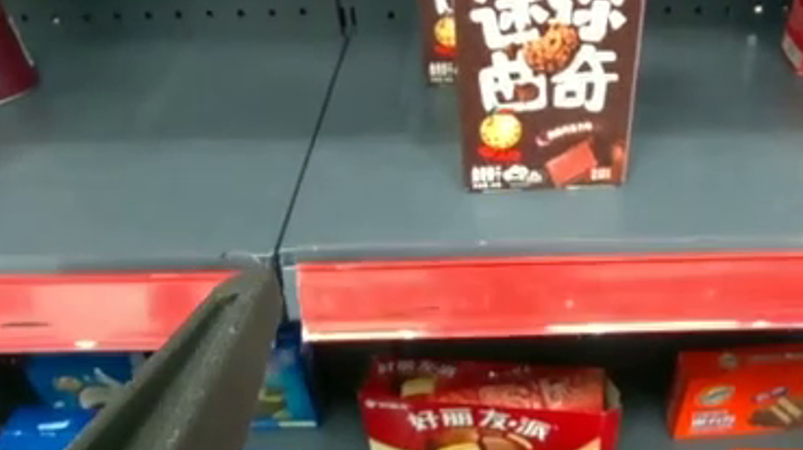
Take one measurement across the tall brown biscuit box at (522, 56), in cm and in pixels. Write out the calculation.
Real span: about 9.0 cm
Edges: (458, 56), (638, 56)
Apparent span = 638 - 458 = 180 px
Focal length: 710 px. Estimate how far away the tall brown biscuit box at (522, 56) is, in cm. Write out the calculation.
Depth = focal length * real span / apparent span = 710 * 9.0 / 180 = 35.5 cm
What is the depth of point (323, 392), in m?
0.796
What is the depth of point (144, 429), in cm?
8.5
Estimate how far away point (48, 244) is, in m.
0.362
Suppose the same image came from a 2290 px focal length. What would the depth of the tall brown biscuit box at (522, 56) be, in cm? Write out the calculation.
Depth = focal length * real span / apparent span = 2290 * 9.0 / 180 = 114.5 cm
